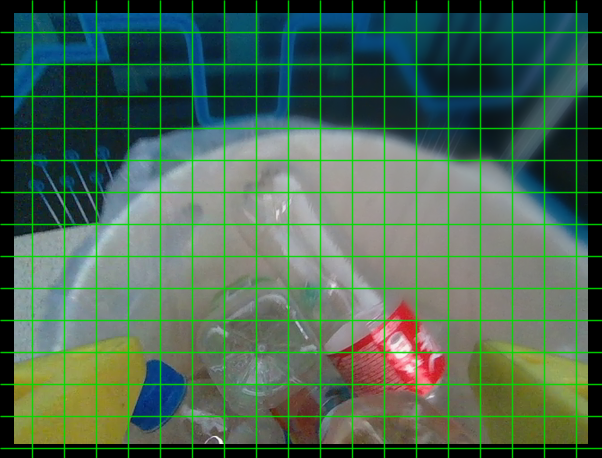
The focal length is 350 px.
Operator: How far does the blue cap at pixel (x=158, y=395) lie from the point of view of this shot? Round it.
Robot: about 18 cm
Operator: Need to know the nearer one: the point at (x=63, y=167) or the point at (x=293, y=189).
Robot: the point at (x=293, y=189)
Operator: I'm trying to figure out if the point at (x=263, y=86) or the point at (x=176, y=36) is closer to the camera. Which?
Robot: the point at (x=176, y=36)
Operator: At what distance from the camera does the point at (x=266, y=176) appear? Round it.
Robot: about 22 cm
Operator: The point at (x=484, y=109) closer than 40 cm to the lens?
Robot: no
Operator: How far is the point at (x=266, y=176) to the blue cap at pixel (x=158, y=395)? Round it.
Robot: about 13 cm
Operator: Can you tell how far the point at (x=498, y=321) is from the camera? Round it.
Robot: about 24 cm
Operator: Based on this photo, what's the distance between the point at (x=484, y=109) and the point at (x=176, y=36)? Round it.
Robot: about 55 cm
